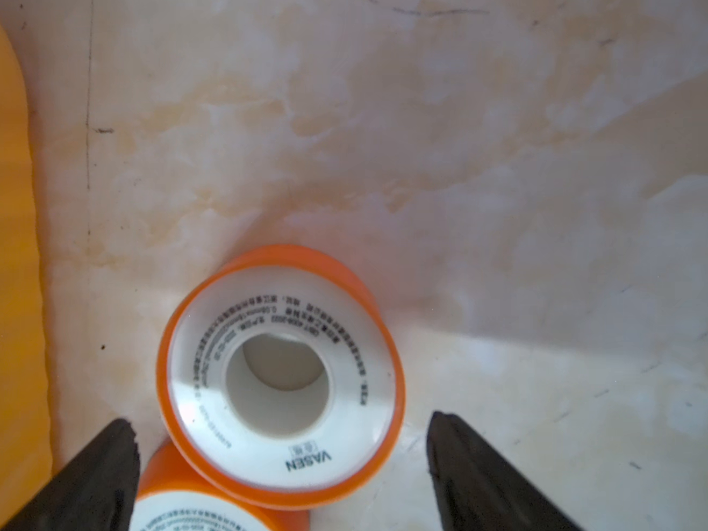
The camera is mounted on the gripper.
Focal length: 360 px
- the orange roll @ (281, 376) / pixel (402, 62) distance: 0.106m.
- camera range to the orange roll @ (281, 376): 0.132m.
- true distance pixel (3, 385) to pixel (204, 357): 0.065m.
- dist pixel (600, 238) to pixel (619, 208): 0.010m.
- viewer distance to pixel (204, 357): 0.104m.
